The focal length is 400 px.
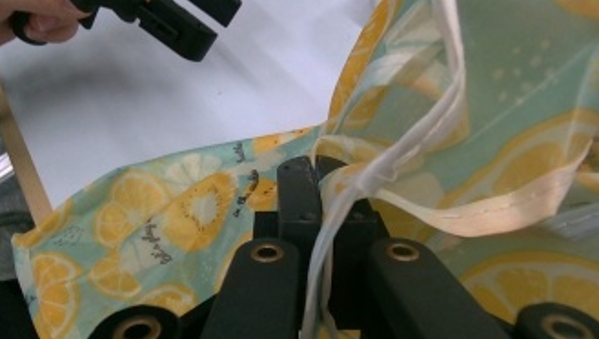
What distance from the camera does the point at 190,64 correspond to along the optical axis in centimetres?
31.8

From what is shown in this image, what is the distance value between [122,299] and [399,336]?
169 millimetres

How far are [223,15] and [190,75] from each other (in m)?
0.058

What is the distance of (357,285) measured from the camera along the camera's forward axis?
8.3cm

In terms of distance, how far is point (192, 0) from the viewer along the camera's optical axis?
0.894ft

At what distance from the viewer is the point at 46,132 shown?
0.987 feet

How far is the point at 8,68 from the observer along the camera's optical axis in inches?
13.65

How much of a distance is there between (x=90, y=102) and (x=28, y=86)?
0.070 meters

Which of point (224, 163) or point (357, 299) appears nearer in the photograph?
point (357, 299)

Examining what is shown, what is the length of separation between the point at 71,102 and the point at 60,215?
134 mm

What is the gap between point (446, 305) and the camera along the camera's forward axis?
0.062 m

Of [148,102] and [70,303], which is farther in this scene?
[148,102]

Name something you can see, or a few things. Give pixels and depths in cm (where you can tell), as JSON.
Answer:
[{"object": "desk", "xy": [159, 97], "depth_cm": 30.4}, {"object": "pale drawstring", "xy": [414, 148]}]

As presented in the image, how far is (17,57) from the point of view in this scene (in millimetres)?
353

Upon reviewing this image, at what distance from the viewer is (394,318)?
64mm

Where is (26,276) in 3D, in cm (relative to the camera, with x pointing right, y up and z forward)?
(-14.5, -5.7, 20.3)

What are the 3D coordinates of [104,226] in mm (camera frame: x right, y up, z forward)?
(-108, -32, 215)

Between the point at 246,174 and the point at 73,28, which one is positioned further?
the point at 73,28
